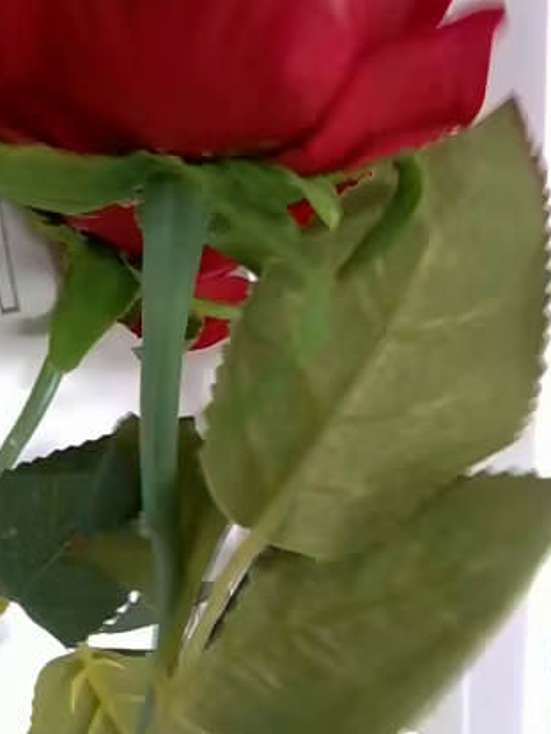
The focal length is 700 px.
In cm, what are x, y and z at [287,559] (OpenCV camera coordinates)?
(0.2, 2.5, 8.8)

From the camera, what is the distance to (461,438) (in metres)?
0.086

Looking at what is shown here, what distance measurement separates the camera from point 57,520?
0.386 feet

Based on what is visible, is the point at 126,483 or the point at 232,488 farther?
the point at 126,483

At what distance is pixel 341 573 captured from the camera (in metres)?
0.085

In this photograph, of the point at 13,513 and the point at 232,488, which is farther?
the point at 13,513

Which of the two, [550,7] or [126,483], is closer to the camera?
[126,483]

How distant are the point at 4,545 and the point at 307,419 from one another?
0.229ft

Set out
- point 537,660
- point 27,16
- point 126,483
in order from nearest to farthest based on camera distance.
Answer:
point 27,16
point 126,483
point 537,660

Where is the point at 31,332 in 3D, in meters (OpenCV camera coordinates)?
(-0.068, -0.010, 0.190)

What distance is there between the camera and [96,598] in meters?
0.121

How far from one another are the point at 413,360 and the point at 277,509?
0.025 metres

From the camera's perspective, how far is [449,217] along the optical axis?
0.274ft

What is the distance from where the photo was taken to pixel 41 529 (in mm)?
119

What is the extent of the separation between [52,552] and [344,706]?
0.063m

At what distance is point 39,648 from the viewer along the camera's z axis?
0.200m

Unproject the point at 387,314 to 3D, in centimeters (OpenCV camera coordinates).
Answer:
(1.3, -0.6, 8.4)

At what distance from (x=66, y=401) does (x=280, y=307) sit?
13.0cm

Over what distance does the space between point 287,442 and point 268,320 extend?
0.050 ft

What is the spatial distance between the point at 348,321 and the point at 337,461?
0.056 ft

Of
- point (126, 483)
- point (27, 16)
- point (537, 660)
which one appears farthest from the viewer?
point (537, 660)

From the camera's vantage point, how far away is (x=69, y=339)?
0.560 ft

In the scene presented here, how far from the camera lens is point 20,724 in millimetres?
198
